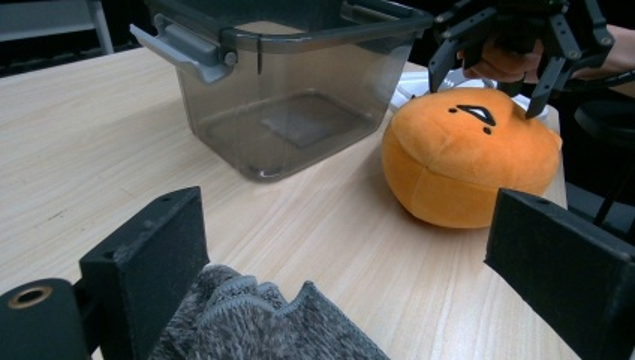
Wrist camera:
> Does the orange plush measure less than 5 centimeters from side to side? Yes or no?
No.
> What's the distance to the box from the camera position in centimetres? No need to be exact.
22 centimeters.
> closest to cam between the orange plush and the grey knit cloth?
The grey knit cloth.
